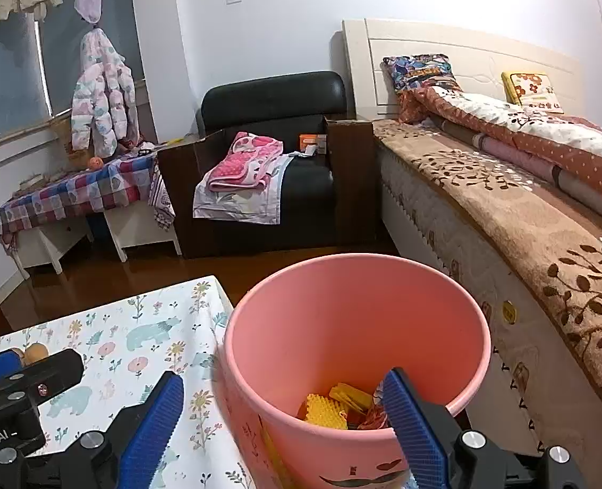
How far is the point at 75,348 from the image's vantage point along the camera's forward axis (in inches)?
12.06

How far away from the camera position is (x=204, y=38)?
166.4cm

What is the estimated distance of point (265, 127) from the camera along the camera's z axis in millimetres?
1654

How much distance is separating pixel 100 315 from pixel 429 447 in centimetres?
39.9

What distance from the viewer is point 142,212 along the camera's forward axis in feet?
4.804

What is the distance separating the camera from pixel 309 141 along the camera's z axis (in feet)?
5.074

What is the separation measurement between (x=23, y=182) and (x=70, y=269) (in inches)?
30.37

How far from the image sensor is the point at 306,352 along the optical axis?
369 millimetres

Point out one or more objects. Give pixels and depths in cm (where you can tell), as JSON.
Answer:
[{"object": "brown leaf-patterned bed cover", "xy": [574, 309]}, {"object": "round pink plastic bucket", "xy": [467, 319], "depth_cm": 26.0}]

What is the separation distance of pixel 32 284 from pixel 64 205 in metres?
0.668

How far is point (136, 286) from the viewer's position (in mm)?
1366

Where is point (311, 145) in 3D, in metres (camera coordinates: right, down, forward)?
(0.054, -0.475, 1.520)

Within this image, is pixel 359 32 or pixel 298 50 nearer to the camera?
pixel 359 32

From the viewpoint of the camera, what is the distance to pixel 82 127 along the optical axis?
1364 millimetres

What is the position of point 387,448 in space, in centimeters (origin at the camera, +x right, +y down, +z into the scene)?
(5.9, 13.0, 17.8)

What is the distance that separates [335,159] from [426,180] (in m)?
0.554

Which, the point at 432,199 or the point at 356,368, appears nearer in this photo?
the point at 356,368
